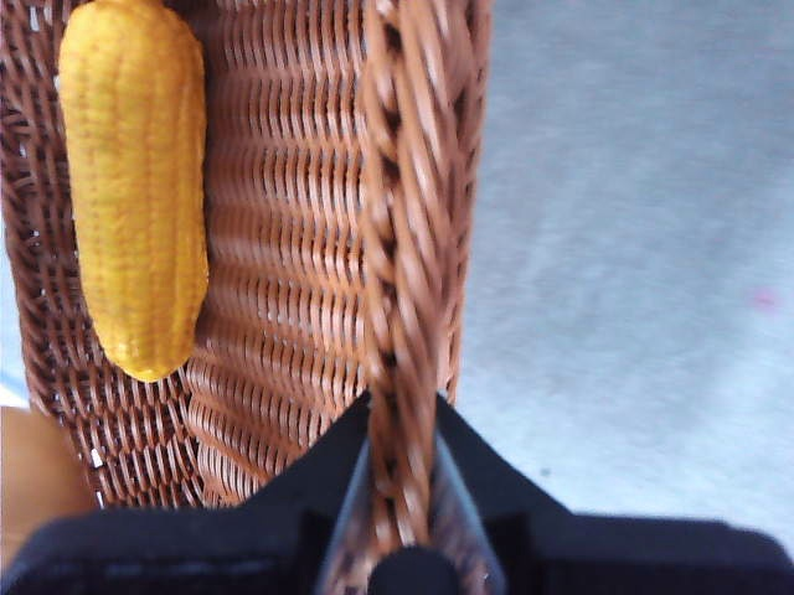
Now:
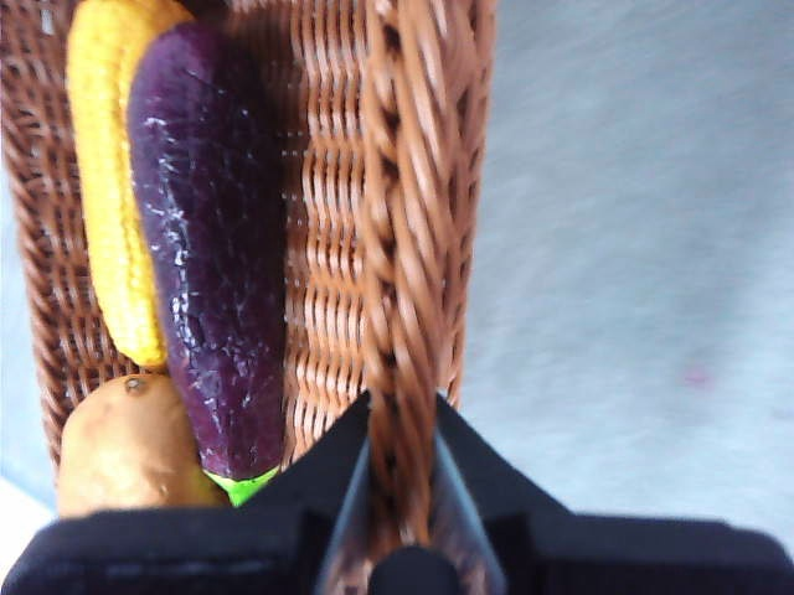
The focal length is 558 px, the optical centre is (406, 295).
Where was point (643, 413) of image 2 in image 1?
[708, 338]
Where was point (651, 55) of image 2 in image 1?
out of view
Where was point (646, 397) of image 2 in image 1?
[715, 322]
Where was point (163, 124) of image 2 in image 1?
out of view
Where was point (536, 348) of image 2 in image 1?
[599, 263]
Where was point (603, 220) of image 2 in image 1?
[699, 122]
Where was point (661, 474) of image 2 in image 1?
[717, 401]
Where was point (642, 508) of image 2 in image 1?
[689, 435]
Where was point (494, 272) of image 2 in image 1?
[562, 174]
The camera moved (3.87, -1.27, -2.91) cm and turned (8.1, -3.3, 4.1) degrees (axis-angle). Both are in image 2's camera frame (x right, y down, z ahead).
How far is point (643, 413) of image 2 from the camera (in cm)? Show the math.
In image 1: (708, 338)
Lens distortion: small
Without the rotation = (708, 338) rotated by (-8.1, 3.3, -4.1) degrees = (763, 397)
Parallax in x = 763 - 643 = 120 px
Pixels from centre = 763 - 406 = 357 px
Depth = (focal length * move right - pixels from centre * move ahead) / parallax = (558 * 3.87 - 357 * (-2.91)) / 120 = (2159.46 - (-1038.87)) / 120 = 3198.33 / 120 = 26.7 cm
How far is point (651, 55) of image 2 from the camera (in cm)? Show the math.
In image 1: out of view, so can't triangulate
Estimated depth ~ 25.3 cm
